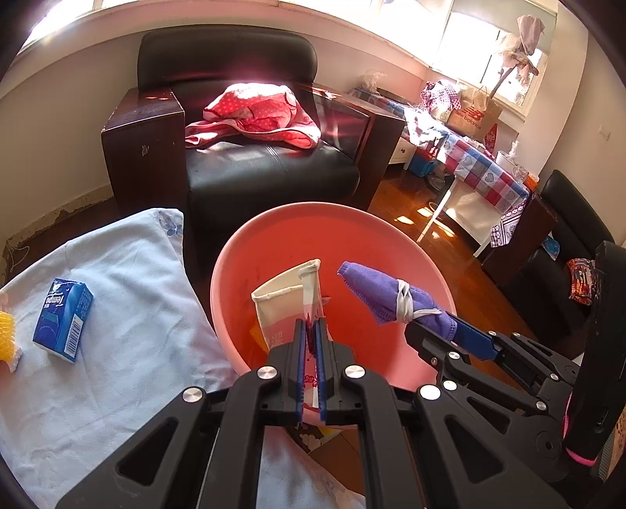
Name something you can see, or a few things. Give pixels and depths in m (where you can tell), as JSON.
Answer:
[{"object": "black armchair", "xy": [270, 168], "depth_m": 0.616}, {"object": "light blue cloth", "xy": [129, 313], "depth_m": 0.171}, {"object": "pink basin", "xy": [235, 251], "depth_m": 0.201}, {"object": "blue tissue pack", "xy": [63, 319]}, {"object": "flattened paper bag", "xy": [288, 302], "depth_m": 0.126}]

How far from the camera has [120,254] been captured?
7.91 inches

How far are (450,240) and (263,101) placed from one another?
1.241m

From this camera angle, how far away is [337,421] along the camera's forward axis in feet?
0.216

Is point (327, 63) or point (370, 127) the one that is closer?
point (370, 127)

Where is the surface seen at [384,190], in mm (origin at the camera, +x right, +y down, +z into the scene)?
(480, -486, 1460)

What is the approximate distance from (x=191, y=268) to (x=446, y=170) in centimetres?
187.2

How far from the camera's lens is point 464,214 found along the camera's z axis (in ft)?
3.934

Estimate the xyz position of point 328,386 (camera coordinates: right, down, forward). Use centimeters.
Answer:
(0.6, 4.0, 7.4)

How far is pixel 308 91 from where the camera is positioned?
31.25 inches

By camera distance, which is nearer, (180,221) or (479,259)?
(180,221)

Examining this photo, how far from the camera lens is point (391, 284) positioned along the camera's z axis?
16.3cm

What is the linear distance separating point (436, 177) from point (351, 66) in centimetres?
113.6

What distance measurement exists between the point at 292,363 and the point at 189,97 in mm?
952

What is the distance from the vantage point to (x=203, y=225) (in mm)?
565

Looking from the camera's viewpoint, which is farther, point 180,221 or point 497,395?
point 180,221

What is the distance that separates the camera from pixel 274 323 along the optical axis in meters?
0.129

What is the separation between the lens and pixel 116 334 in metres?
0.156
